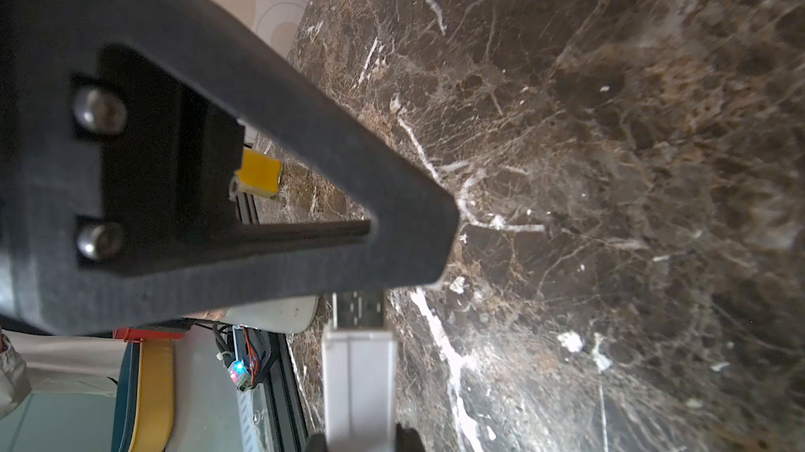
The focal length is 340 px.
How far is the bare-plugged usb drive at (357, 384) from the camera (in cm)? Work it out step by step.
True span ≈ 1.7 cm
Edge pixels: (322, 384), (394, 384)
Span in pixels = 394 - 322 = 72 px
Depth = focal length · true span / span in pixels = 340 · 1.7 / 72 = 8.0 cm
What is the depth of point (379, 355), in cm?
8.1
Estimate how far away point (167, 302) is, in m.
0.066
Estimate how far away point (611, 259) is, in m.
0.139
